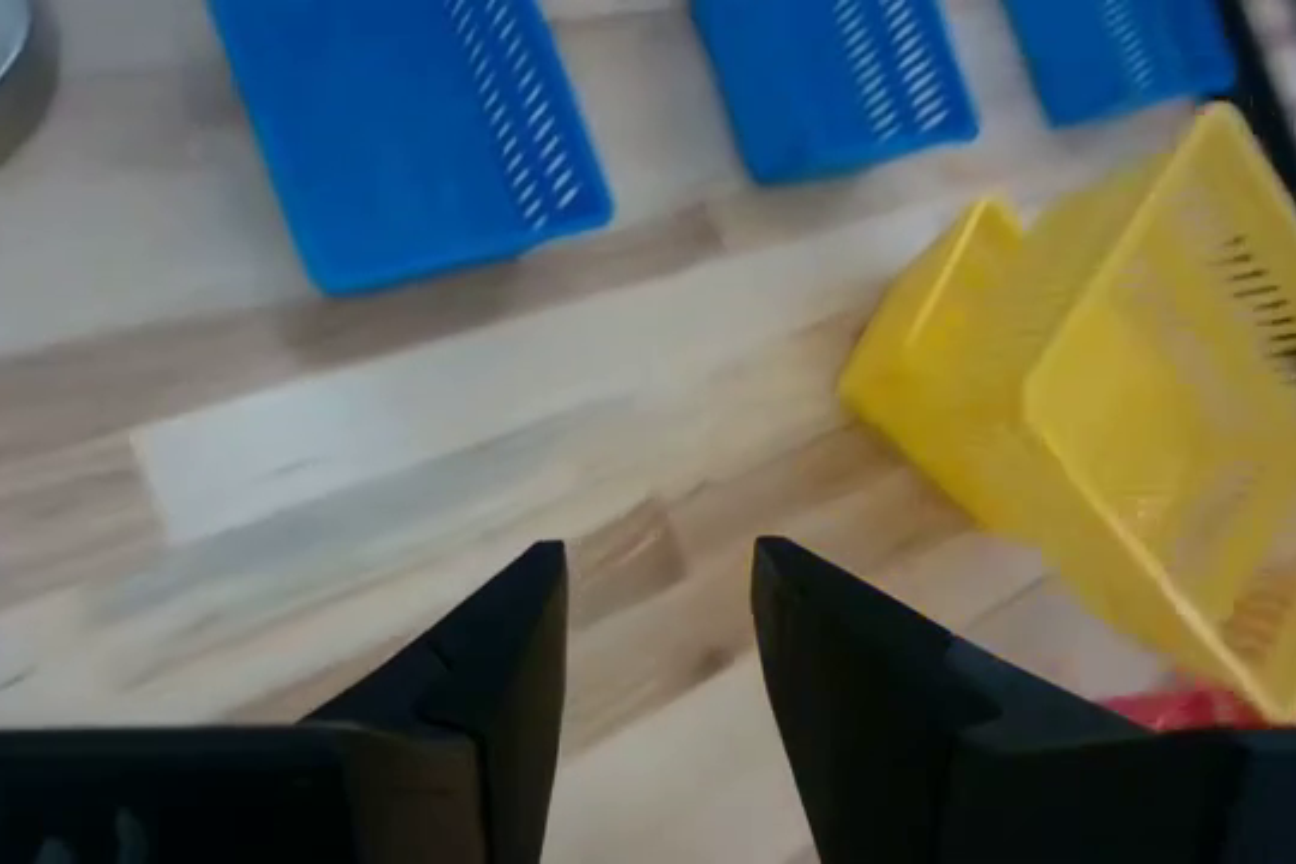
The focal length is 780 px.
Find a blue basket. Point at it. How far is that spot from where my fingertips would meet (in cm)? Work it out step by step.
Where the fingertips would meet: pixel (659, 576), depth ~ 11.0 cm
Blue basket: pixel (834, 70), depth ~ 41.9 cm
Ahead = object depth - fingertip depth = 41.9 - 11.0 = 30.9 cm
Right of the fingertips ~ 12.4 cm
Down from the fingertips ~ -21.9 cm
Total distance = sqrt(ahead**2 + right**2 + down**2) = sqrt(30.9**2 + 12.4**2 + (-21.9)**2) = 39.9 cm
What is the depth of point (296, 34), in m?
0.30
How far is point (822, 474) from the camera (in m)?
0.38
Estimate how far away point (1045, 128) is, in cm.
49.3
